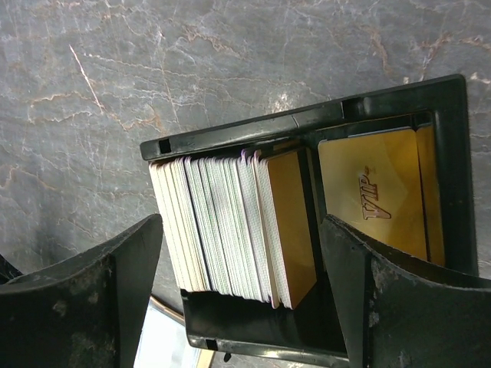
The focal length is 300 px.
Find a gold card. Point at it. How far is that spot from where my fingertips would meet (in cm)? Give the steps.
Where the fingertips would meet: at (239, 220), depth ≈ 14.9 cm
Gold card: at (370, 172), depth ≈ 17.8 cm
Forward = object depth - fingertip depth = 17.8 - 14.9 = 2.9 cm
Right of the fingertips ≈ 7.8 cm
Down from the fingertips ≈ -2.5 cm
Straight-line distance = √(forward² + right² + down²) = √(2.9² + 7.8² + (-2.5)²) = 8.7 cm
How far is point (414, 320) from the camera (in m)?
0.068
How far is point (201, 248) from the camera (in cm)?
18.4
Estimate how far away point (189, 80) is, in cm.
22.6
